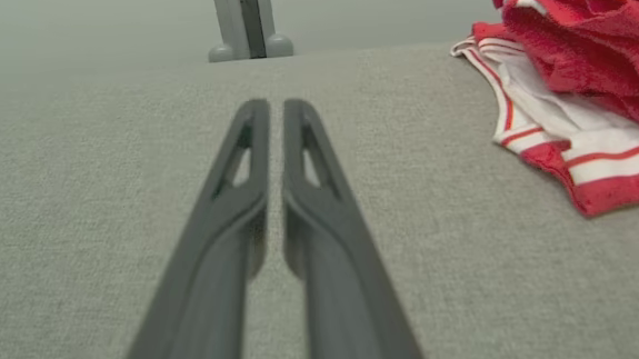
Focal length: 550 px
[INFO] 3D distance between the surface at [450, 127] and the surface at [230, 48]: 0.543 m
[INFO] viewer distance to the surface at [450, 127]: 0.317 m
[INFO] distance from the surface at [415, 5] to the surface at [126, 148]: 0.548 m
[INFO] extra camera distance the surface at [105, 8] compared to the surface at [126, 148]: 0.413 m
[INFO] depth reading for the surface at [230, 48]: 0.788 m
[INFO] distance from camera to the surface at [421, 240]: 0.246 m
